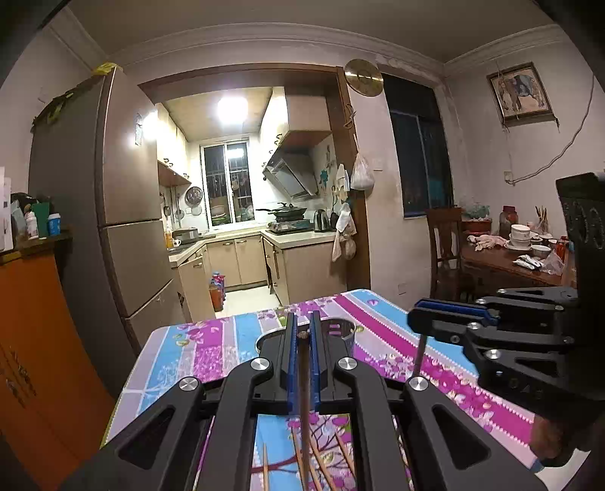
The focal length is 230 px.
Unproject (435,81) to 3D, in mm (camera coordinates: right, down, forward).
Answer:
(1377, -1803, 1571)

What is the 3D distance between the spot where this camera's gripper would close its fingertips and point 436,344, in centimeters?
46.7

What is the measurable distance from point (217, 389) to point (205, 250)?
120.26 inches

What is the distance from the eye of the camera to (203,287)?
1.941 meters

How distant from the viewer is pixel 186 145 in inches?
107.26

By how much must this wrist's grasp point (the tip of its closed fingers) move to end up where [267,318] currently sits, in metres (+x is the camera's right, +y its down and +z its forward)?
(-0.103, 0.152, 0.553)

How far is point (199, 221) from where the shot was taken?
10.672 ft

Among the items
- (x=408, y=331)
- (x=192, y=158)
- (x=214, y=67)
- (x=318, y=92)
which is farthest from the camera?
(x=192, y=158)

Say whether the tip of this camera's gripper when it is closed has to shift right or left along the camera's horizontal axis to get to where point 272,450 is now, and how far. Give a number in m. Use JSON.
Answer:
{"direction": "left", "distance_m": 0.043}

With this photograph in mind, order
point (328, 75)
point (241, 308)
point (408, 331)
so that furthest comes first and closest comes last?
point (241, 308) → point (328, 75) → point (408, 331)

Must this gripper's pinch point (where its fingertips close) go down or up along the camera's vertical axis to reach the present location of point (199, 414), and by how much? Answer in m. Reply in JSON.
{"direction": "down", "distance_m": 0.018}

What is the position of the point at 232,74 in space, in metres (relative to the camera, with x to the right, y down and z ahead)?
(-0.475, -1.260, 1.190)

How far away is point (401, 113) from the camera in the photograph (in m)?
1.613

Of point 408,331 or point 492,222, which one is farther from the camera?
point 492,222

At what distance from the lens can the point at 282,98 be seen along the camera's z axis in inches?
63.76

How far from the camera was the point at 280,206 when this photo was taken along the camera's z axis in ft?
9.874

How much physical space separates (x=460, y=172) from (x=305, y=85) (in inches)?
67.05

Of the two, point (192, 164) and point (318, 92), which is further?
point (192, 164)

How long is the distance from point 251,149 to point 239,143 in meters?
0.234

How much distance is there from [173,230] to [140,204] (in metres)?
2.056

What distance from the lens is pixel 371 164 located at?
1.517m

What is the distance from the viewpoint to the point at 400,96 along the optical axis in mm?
1593

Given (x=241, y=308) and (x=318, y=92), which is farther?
(x=241, y=308)

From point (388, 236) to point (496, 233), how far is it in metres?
1.205

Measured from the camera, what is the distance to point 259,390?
7.0 centimetres

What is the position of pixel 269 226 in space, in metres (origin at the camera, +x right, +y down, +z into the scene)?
(-0.386, -0.366, 2.769)

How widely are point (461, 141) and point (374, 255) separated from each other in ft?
5.341
